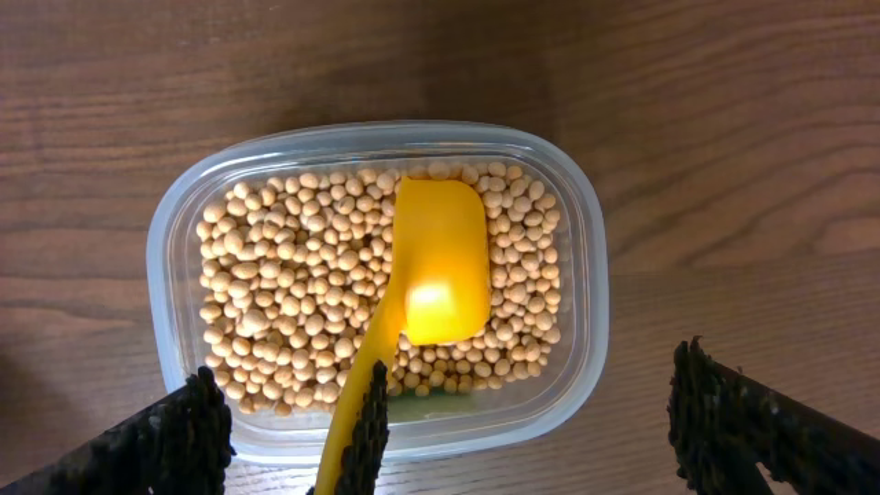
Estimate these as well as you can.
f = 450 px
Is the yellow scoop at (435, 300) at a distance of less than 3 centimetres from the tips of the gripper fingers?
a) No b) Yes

a) No

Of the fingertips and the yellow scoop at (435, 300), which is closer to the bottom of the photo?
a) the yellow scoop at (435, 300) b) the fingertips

b) the fingertips

